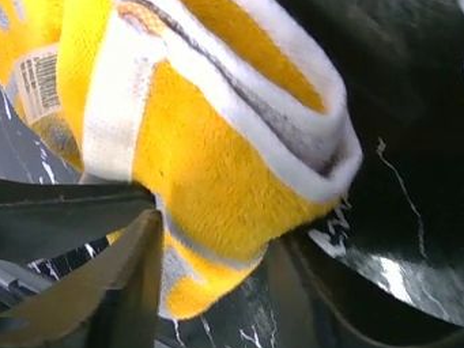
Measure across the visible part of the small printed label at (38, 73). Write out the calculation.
Physical size: about 2.2 cm
Endpoints: (32, 51), (50, 113)
Size in pixels = sqrt((50 - 32)^2 + (113 - 51)^2) = 65 px
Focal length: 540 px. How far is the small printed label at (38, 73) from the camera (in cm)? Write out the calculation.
Distance = focal length * physical size / size in pixels = 540 * 2.2 / 65 = 18.3 cm
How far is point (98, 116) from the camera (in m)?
0.150
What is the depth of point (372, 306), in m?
0.082
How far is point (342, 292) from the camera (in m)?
0.089
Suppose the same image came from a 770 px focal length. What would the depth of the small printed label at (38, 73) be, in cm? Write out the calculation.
Distance = focal length * physical size / size in pixels = 770 * 2.2 / 65 = 26.1 cm
